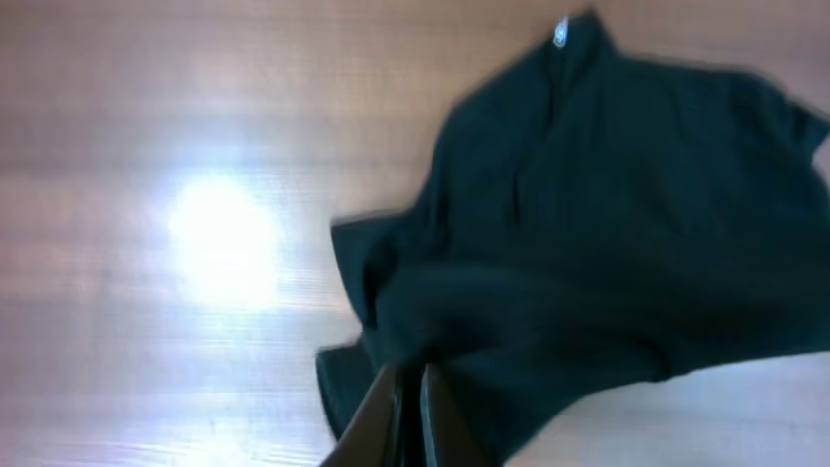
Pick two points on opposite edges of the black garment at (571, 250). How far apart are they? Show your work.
True size ~ 30.7 cm
Edges: (509, 69), (617, 385)
Size in pixels = sqrt((617 - 509)**2 + (385 - 69)**2) = 334 px
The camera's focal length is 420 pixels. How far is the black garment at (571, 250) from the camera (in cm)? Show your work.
Depth = focal length * true size / size in pixels = 420 * 30.7 / 334 = 38.6 cm
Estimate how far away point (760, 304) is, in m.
0.373
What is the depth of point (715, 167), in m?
0.399
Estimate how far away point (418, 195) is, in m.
0.395
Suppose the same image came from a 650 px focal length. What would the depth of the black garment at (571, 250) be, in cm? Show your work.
Depth = focal length * true size / size in pixels = 650 * 30.7 / 334 = 59.7 cm
